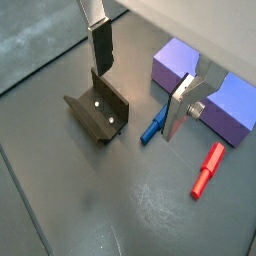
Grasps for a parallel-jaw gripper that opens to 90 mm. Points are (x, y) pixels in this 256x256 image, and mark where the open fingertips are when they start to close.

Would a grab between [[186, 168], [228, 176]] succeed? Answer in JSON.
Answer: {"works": true}

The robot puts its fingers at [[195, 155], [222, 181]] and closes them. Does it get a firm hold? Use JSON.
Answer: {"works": true}

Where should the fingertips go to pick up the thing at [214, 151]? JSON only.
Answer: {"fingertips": [[196, 161], [217, 181]]}

